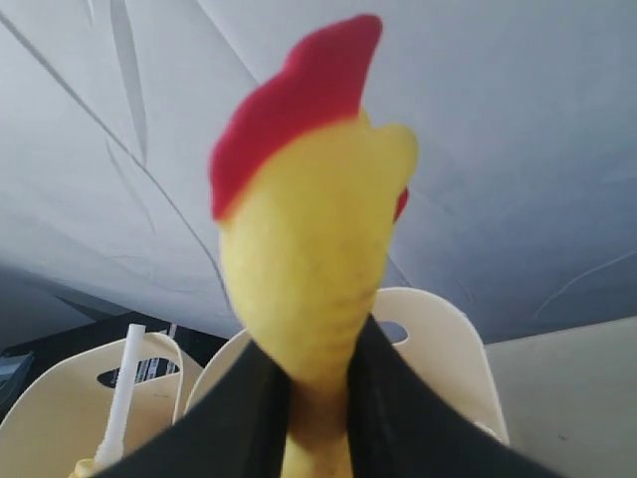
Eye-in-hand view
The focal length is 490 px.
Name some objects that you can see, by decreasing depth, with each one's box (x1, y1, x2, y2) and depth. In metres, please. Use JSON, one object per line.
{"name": "beige plastic basket", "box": [0, 333, 201, 478], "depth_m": 0.402}
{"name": "white plastic tube", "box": [95, 325, 145, 469], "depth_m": 0.328}

